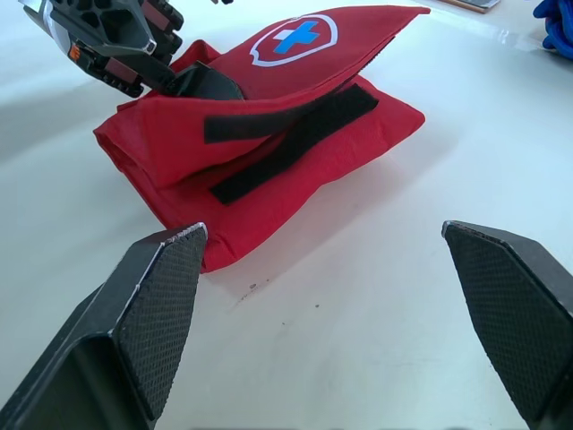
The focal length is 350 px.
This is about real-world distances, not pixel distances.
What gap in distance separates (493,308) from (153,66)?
200mm

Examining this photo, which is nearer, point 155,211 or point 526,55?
point 155,211

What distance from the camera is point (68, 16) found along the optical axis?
0.589ft

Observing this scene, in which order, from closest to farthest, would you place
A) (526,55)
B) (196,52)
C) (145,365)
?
(145,365)
(196,52)
(526,55)

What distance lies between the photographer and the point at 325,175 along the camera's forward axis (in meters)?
0.218

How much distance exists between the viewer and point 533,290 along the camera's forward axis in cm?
6.5

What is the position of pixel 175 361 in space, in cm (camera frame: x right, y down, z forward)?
(-2.5, 3.1, 7.5)

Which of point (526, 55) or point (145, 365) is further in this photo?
point (526, 55)

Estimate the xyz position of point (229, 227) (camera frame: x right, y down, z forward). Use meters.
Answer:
(-0.033, 0.007, 0.195)

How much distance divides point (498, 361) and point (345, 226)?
0.155 meters

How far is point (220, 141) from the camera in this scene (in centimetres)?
18.9

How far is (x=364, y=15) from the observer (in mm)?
221

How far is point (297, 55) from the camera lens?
0.731 feet

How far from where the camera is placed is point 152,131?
17.2 cm

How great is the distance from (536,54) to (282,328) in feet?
1.349

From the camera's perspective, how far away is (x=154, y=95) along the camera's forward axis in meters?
0.219

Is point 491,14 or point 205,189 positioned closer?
point 205,189

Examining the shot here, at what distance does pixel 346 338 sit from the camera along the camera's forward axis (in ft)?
0.599

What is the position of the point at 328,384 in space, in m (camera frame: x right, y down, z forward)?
(0.019, 0.082, 0.168)

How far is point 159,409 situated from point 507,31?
0.516 meters

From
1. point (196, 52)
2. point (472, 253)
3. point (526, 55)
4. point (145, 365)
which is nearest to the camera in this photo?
point (145, 365)

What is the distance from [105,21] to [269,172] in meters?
0.119

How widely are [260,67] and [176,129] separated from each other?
8.6 cm
